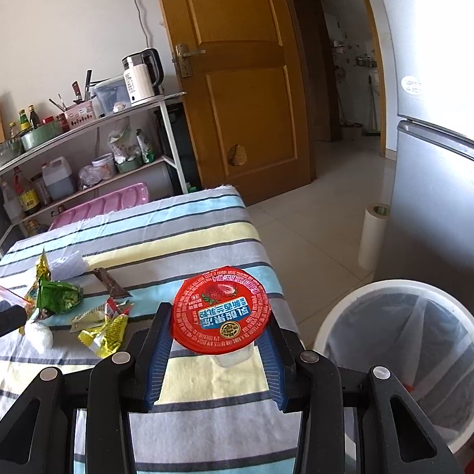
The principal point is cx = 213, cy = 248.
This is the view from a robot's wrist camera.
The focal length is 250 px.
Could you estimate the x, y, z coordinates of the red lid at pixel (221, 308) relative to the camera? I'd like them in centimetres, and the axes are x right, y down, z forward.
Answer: 0.4, 2.6, 10.8
